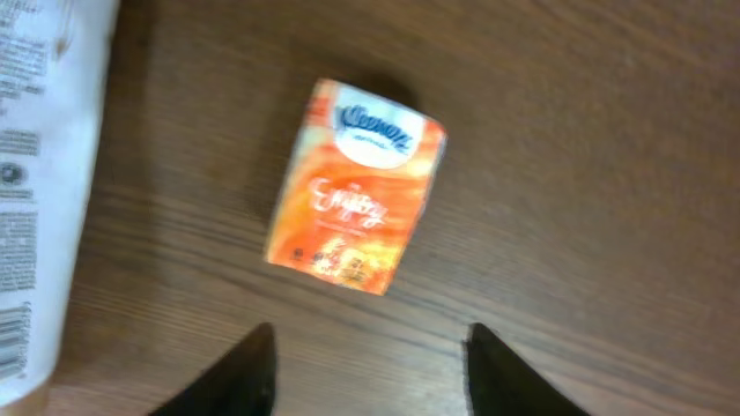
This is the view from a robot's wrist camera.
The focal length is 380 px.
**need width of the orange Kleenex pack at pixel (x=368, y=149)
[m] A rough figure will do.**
Approx. 0.05 meters

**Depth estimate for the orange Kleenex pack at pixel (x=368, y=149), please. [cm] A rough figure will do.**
Approx. 14 centimeters

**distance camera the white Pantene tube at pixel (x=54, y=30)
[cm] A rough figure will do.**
Approx. 13 centimeters

